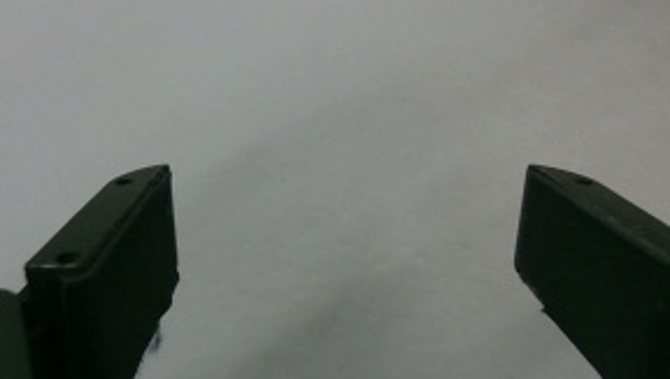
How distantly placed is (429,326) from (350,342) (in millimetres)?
22

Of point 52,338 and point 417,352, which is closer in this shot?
point 52,338

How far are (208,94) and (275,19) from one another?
4.3 cm

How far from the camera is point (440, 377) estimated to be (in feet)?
0.435

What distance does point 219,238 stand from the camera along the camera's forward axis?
0.509 feet

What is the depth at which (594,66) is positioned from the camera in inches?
6.84

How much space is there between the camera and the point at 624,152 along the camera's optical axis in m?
0.158

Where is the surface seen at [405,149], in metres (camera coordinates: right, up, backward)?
(0.023, 0.013, -0.165)

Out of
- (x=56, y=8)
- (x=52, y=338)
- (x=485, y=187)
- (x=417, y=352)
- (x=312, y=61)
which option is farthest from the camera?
(x=56, y=8)

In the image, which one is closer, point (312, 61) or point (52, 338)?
point (52, 338)

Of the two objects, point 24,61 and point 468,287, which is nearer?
point 468,287

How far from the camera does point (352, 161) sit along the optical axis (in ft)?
0.538

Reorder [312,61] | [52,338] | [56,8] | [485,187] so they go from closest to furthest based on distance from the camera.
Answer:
[52,338] < [485,187] < [312,61] < [56,8]

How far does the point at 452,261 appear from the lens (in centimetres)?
14.7

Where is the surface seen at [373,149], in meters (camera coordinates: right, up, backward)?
(0.012, 0.013, -0.166)

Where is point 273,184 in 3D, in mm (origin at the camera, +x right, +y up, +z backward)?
(-20, 2, -162)

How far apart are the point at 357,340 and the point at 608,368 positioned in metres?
0.067

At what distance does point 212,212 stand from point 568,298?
0.344ft

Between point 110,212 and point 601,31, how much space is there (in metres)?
0.176

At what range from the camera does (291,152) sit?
0.167m

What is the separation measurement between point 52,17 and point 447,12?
0.550ft

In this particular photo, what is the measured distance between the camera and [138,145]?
0.174 meters

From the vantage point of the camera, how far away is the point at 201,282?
5.87 inches
